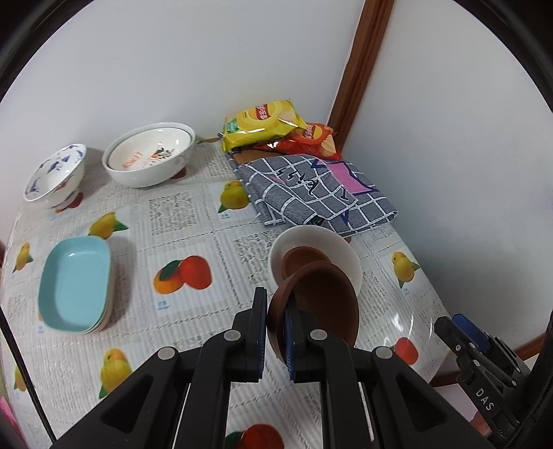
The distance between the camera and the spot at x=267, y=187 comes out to 12.6 inches.
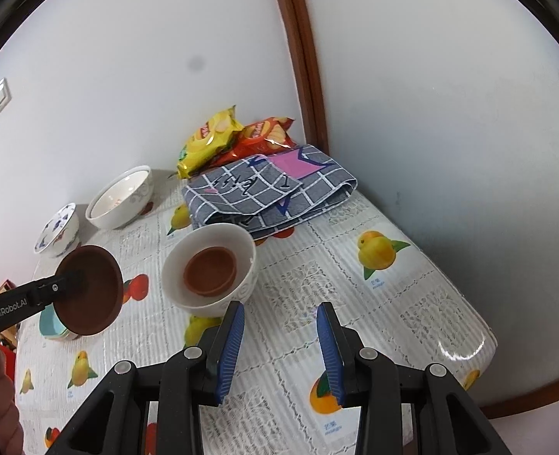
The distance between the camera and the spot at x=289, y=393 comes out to 7.6 inches.
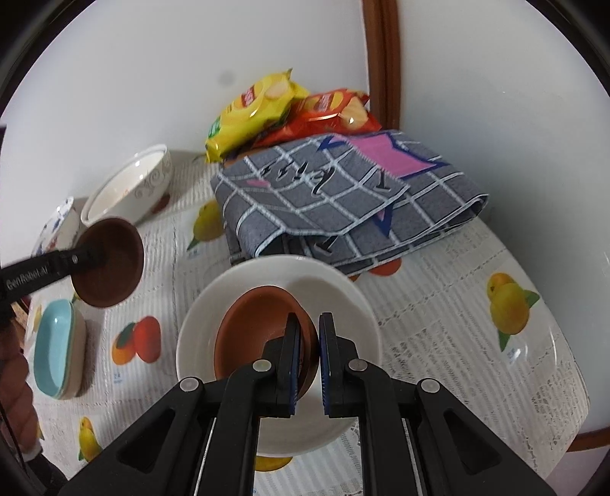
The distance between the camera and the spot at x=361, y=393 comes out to 2.6 inches.
